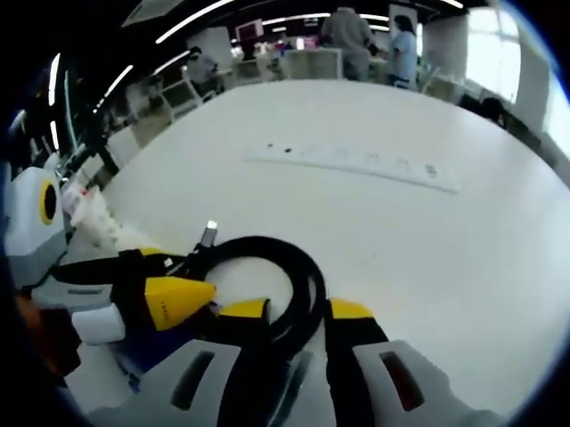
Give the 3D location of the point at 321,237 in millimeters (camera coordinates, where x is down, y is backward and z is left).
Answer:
(17, -159, -23)

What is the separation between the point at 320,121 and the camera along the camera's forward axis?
0.31m

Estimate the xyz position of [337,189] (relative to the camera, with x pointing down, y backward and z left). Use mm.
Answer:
(-29, -192, -46)

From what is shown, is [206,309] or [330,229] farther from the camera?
[330,229]

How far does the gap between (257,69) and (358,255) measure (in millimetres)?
2576

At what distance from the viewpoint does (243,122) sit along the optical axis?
35.7 cm

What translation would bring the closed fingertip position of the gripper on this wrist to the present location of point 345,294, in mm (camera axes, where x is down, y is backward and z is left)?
(0, 2, -26)

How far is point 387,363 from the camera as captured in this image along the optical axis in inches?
1.93

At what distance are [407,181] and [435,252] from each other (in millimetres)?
95

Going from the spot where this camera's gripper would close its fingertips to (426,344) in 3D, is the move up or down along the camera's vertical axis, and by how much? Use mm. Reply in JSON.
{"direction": "down", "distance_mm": 37}

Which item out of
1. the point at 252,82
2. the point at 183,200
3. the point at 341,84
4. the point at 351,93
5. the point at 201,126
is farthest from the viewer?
the point at 252,82

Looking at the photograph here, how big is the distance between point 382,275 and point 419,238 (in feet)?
0.18

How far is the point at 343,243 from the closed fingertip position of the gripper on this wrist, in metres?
0.05

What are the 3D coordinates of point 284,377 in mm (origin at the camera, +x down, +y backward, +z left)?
(95, -82, 5)

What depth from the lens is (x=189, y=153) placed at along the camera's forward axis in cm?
30.5

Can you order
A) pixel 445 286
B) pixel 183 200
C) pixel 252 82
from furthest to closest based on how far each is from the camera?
pixel 252 82 > pixel 183 200 > pixel 445 286

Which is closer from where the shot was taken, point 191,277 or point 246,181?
point 191,277

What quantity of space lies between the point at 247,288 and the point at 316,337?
0.210 feet

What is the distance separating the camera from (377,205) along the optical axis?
0.568 ft

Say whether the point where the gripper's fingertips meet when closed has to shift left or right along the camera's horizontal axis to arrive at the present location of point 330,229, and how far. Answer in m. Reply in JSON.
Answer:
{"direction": "right", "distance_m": 0.021}

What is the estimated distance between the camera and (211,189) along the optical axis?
220mm

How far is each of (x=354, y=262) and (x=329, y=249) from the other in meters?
0.02

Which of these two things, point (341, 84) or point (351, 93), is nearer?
point (351, 93)

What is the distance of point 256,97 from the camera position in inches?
19.68

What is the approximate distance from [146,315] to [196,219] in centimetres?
13.5

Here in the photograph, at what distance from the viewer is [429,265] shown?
0.13 meters

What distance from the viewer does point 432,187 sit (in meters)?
0.18
